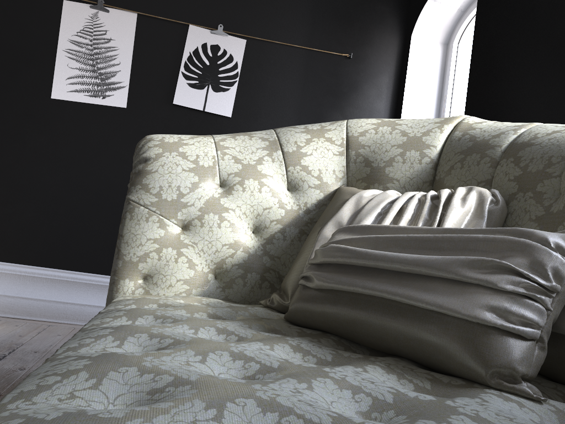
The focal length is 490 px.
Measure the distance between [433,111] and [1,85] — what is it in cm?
297

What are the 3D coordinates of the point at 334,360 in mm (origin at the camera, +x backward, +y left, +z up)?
(-705, -75, -200)

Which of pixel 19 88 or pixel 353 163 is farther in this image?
pixel 19 88

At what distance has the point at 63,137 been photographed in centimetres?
316

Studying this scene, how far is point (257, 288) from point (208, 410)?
108cm

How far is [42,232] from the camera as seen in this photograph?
122 inches

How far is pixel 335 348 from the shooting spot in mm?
827

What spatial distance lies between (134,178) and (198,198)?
0.69 ft

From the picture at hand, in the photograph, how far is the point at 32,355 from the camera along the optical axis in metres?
2.21

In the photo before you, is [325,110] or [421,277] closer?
[421,277]

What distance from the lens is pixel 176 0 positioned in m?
3.37

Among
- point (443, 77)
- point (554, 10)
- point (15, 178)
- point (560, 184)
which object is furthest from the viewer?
point (443, 77)

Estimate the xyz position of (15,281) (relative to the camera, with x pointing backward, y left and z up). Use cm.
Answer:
(-304, 166, -37)

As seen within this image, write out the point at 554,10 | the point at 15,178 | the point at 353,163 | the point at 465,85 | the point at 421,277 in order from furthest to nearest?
the point at 465,85 → the point at 15,178 → the point at 554,10 → the point at 353,163 → the point at 421,277

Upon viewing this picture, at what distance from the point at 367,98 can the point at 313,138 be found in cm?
221

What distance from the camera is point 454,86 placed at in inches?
142

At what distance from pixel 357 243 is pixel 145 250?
724 mm

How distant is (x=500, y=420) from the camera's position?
0.47m

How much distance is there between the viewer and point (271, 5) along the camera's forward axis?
352cm

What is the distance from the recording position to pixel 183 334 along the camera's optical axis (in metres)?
0.71

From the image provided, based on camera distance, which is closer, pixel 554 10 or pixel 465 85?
pixel 554 10

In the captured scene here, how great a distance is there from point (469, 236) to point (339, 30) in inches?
127

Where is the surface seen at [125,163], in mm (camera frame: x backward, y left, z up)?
(-3238, 1039, 384)
